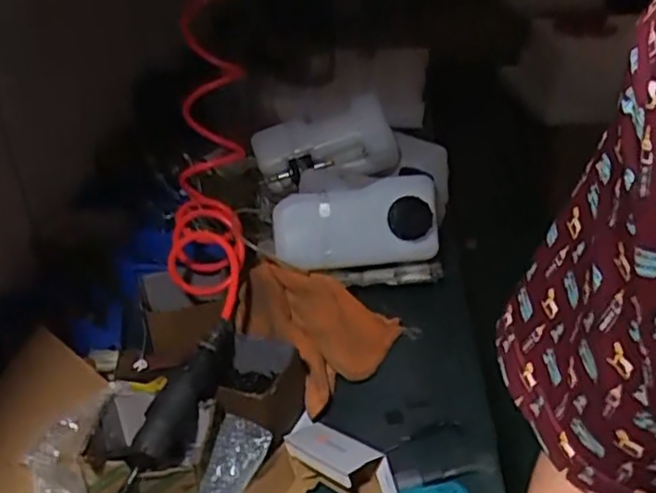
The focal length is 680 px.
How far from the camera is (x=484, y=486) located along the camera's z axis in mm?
791

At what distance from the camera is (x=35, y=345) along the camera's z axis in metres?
0.889

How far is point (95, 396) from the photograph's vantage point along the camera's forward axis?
880mm

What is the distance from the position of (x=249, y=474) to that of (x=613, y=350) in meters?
0.521

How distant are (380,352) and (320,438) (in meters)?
0.261

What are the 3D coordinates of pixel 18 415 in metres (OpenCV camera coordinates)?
(-0.387, 0.211, 0.846)

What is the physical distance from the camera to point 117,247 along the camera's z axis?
1374 millimetres

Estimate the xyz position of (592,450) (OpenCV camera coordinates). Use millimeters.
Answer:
(133, 103, 341)

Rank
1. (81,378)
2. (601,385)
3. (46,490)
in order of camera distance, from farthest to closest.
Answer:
(81,378) > (46,490) > (601,385)

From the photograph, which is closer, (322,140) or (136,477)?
(136,477)

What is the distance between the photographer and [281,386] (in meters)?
0.842

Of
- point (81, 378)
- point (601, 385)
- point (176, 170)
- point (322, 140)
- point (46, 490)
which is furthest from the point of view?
point (176, 170)

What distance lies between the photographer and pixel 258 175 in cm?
134.8

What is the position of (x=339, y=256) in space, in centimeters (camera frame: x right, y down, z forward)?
(1.9, 1.6, 110.9)

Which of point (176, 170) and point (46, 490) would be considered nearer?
point (46, 490)

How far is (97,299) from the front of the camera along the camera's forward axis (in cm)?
102.0

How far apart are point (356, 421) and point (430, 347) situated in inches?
8.15

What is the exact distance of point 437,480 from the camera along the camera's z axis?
2.612 feet

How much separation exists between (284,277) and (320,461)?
0.345 meters

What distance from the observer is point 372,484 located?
0.759m

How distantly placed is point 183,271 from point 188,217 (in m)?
0.092

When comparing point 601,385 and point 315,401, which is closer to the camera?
point 601,385

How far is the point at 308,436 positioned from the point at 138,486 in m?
0.194
